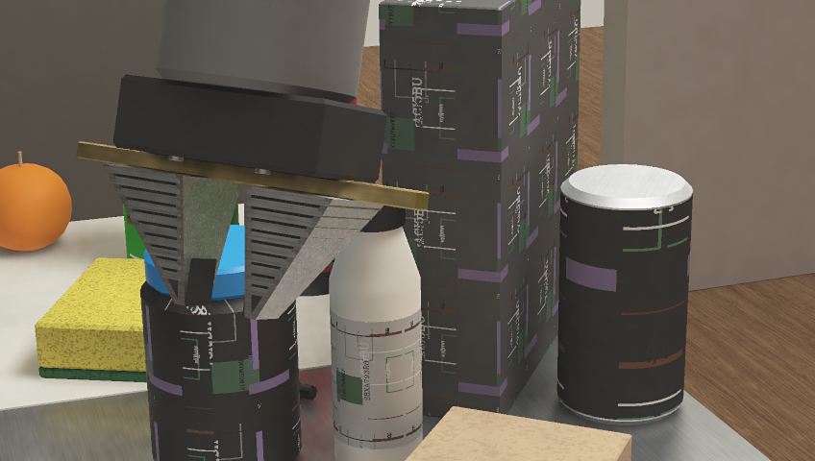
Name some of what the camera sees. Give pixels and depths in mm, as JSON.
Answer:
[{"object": "jar", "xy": [219, 372], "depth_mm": 727}, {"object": "can", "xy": [623, 293], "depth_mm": 783}]

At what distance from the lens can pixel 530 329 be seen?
858mm

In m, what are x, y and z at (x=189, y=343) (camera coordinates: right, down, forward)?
(-0.099, 0.052, 0.724)

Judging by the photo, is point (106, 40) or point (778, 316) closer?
point (106, 40)

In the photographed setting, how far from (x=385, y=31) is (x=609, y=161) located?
2512 millimetres

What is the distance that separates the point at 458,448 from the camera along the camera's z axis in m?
0.734

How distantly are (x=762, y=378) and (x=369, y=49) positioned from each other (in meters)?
2.967

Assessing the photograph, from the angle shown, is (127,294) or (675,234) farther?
(127,294)

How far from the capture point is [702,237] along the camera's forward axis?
3.298 metres

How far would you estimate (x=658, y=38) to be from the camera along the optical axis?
312.3 cm

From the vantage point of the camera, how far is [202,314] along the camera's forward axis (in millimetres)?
718

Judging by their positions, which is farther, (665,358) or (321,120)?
(665,358)

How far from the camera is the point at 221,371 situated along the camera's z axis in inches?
28.63

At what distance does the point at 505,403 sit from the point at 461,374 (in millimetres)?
29

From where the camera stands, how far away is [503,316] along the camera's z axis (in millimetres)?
797

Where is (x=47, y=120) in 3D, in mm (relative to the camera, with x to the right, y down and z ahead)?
(-306, -93, 1347)

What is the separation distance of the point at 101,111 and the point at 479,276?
0.656 metres

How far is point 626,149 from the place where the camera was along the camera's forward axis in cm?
317.5
